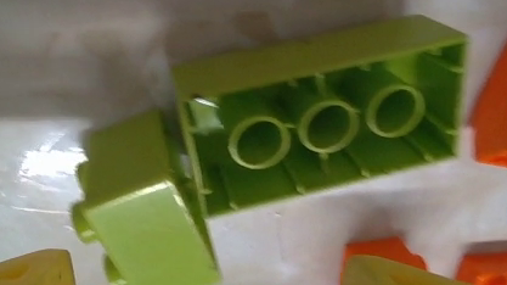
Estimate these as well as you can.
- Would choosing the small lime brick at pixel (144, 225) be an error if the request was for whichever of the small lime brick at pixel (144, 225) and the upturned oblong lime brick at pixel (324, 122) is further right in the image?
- yes
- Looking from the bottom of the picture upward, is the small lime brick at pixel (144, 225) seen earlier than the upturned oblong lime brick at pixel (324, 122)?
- yes
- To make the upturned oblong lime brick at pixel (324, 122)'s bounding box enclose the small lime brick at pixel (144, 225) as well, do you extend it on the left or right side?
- left
